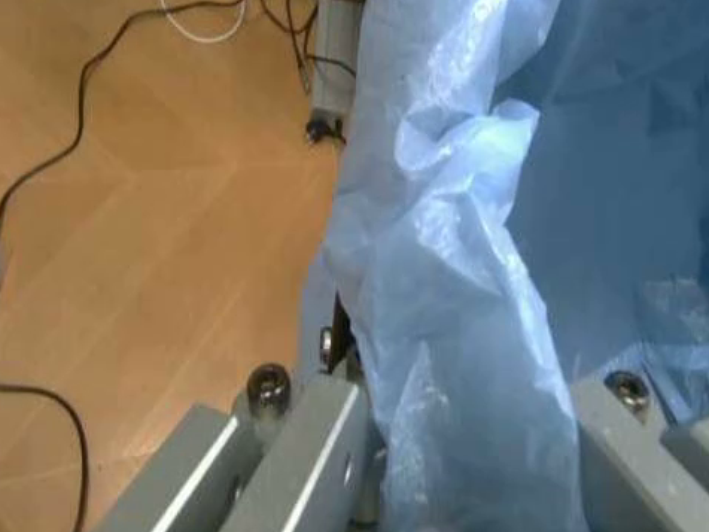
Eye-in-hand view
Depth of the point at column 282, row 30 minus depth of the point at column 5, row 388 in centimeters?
33.2cm
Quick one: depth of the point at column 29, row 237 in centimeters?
86.0cm
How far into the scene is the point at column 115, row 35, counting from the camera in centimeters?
103.3cm
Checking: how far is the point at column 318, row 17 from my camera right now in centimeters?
107.5cm
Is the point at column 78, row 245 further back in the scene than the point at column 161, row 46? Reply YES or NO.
NO
